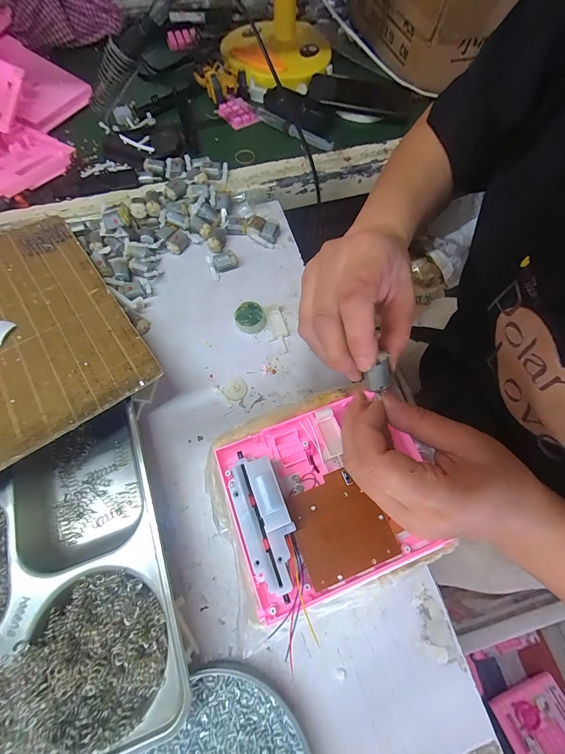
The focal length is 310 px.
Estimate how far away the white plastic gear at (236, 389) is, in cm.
32.6
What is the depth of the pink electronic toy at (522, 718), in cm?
70.8
